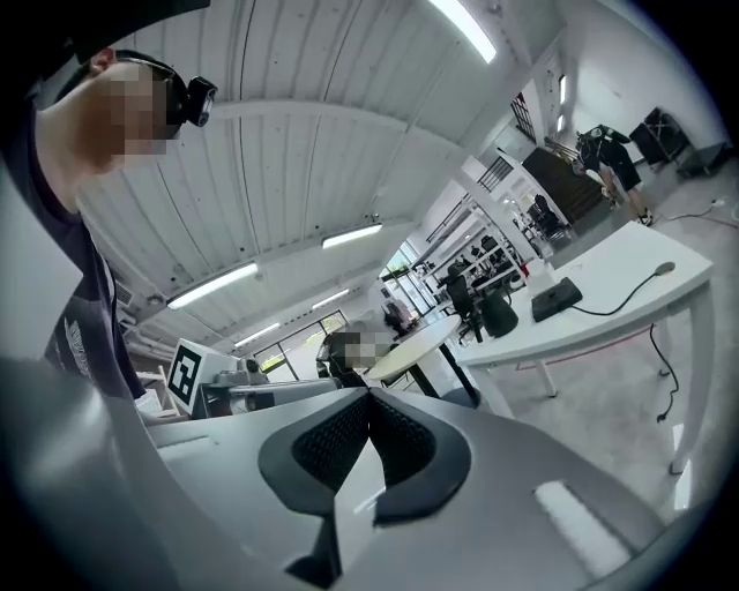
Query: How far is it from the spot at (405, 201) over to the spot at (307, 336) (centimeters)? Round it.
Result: 465 centimeters.
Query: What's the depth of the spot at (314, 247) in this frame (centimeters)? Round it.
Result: 262 centimeters.
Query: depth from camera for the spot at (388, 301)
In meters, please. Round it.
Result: 6.07 meters.
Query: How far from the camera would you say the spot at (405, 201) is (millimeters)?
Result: 3288 millimeters.
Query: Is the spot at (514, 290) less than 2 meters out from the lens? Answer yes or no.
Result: No.
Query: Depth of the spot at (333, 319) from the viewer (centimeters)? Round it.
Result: 565 centimeters.
